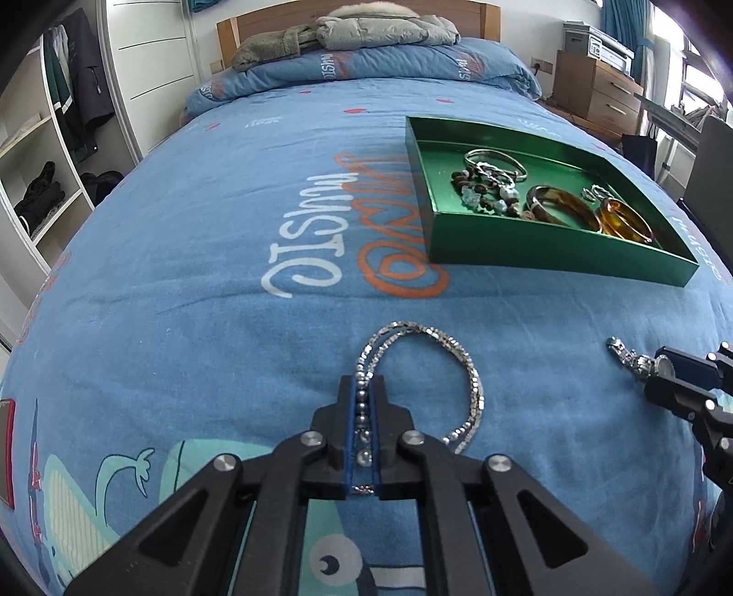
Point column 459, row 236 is 2.1 centimeters above the bed.
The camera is 12.0 centimeters above the bed.
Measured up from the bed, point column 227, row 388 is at 0.0 centimeters.
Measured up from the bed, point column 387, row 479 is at 3.8 centimeters.
